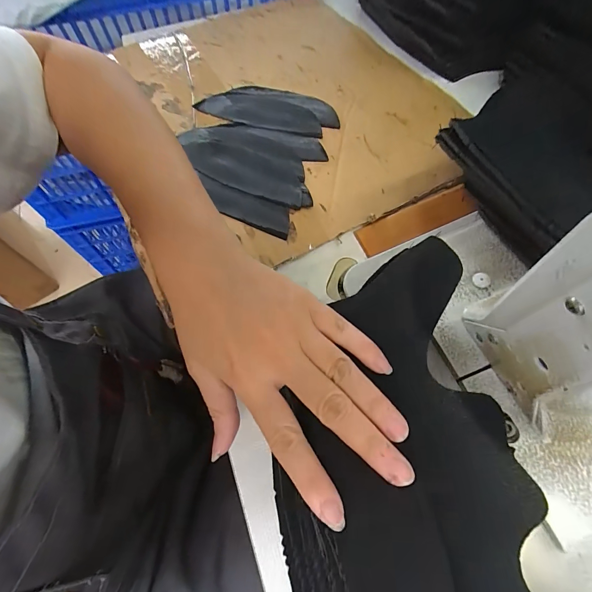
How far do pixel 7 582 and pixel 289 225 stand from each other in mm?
278

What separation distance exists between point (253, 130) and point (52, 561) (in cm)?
36.9

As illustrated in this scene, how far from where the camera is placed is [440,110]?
1.132 feet

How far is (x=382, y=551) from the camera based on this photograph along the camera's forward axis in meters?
0.148

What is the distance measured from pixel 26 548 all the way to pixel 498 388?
28.7 cm

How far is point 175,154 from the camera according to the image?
0.218m

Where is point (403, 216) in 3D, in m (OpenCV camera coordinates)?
(0.095, -0.070, 0.293)

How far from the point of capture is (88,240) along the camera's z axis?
822 mm

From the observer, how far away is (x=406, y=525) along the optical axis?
0.153 metres

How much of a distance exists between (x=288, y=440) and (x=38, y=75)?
28.3cm

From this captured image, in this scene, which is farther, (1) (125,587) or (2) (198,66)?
(2) (198,66)

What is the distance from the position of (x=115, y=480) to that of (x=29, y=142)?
11.19 inches

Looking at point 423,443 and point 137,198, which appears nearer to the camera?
point 423,443

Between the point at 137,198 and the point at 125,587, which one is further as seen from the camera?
the point at 125,587

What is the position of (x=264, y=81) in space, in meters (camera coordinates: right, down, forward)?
(-0.035, -0.235, 0.365)

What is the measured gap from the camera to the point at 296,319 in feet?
0.601

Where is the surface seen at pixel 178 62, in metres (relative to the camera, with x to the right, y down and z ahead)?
(-0.139, -0.277, 0.394)

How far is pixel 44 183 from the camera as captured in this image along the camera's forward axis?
0.680 m

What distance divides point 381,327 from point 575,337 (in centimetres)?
9.3

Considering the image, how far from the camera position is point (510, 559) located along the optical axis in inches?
5.81

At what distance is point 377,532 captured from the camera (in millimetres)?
152

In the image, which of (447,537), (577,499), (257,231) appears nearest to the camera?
(447,537)

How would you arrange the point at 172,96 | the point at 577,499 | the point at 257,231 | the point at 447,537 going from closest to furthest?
the point at 447,537
the point at 577,499
the point at 257,231
the point at 172,96
